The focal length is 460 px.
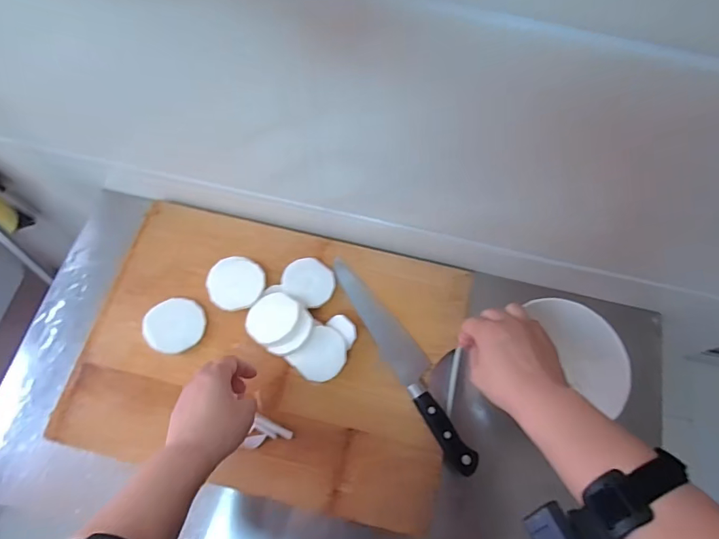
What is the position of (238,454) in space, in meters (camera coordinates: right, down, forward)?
(-0.135, 0.207, 0.514)

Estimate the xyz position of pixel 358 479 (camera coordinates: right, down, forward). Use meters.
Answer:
(0.000, 0.235, 0.511)

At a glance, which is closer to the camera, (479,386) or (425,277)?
(479,386)

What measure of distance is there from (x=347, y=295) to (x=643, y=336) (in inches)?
15.74

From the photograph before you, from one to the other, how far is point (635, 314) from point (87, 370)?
27.84 inches

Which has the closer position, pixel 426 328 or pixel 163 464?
pixel 163 464

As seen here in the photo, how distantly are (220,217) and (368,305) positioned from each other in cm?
23.4

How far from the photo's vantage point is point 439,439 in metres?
0.514

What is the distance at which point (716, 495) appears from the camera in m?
1.255

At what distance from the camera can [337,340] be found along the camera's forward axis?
544 mm

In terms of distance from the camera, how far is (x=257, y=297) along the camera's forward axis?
1.881ft

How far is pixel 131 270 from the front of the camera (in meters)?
0.589

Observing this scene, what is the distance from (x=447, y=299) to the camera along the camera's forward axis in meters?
0.590

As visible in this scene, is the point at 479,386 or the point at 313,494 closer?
the point at 479,386

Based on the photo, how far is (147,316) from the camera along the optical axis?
0.559m

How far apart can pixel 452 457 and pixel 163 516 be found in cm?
30.3

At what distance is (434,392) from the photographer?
54.4 cm

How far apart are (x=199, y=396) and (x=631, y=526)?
0.343m

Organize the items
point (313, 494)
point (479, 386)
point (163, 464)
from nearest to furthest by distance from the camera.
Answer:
point (163, 464) → point (479, 386) → point (313, 494)

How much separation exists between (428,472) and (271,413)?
0.193 meters

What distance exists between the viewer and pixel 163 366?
1.812 feet

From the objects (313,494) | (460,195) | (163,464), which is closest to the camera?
(163,464)

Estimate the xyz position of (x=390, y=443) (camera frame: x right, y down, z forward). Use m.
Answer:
(0.036, 0.200, 0.520)
